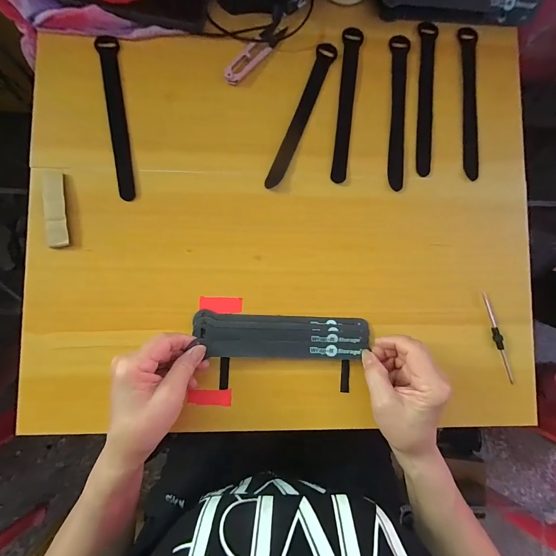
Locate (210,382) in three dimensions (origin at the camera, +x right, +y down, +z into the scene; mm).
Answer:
(-75, 117, 333)

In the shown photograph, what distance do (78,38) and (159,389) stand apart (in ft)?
1.352

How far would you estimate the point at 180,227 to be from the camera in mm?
348

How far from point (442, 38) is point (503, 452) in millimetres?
1124

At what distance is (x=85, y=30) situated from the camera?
350mm

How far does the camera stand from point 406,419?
276 mm

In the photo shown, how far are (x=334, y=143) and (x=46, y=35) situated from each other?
0.360 m

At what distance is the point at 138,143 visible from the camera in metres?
0.346

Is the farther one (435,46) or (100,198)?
(435,46)

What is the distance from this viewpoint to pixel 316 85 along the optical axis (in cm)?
36.1

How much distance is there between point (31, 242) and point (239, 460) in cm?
41.6

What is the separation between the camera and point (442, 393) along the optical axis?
26.4 cm

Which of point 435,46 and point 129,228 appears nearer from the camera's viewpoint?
point 129,228

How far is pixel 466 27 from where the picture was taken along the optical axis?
37.2 cm

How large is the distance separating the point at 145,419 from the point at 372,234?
11.84 inches

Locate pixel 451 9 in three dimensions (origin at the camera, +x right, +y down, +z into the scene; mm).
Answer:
(215, -333, 369)

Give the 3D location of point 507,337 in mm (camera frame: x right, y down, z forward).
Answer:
(275, 71, 356)

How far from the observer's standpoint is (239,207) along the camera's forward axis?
13.88 inches

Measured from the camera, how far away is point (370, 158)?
361 mm

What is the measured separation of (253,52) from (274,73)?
35 millimetres
